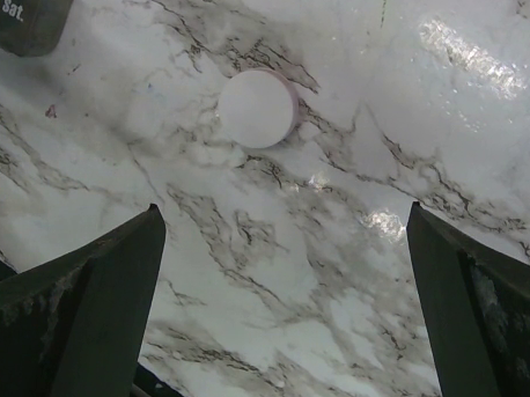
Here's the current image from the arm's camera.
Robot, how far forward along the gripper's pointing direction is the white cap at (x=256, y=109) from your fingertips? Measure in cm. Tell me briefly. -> Close to 8.3 centimetres.
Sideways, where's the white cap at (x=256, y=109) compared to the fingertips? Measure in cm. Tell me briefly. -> 1.6 centimetres to the left, approximately.
